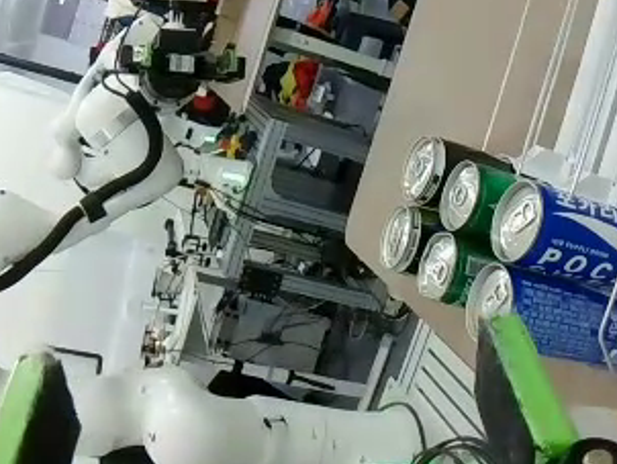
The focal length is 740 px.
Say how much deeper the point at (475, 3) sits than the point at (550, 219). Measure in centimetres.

60.9 cm.

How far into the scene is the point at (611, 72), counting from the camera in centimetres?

72.4 cm.

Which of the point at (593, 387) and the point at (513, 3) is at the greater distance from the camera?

The point at (513, 3).

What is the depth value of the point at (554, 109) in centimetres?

81.6 cm.

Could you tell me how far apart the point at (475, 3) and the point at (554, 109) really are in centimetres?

37.5 cm.

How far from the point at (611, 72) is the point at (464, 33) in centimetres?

44.3 cm.

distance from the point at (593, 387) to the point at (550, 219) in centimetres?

23.2 cm.

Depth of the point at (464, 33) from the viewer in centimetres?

113.5 cm.

